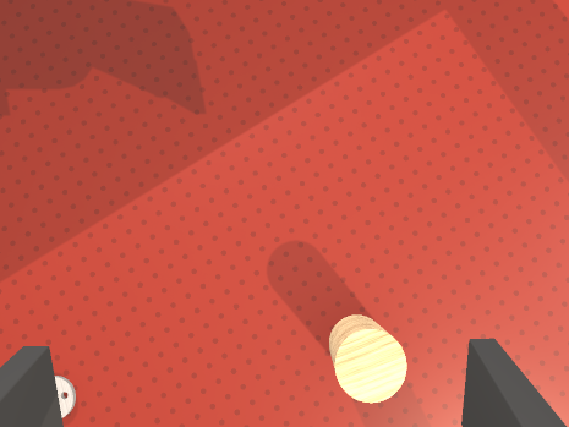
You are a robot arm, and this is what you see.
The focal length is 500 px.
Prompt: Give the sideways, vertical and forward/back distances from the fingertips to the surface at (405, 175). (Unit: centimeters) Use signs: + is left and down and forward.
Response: (-7.1, -0.7, 19.0)

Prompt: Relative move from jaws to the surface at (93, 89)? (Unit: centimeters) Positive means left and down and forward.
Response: (11.6, -5.6, 21.2)

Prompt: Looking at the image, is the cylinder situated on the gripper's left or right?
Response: right

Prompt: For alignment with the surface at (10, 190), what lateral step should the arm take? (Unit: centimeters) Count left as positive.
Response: 16.2

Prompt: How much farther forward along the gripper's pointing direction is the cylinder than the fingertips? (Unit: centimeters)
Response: 9.7

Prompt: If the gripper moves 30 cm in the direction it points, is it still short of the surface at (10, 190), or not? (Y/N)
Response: N.

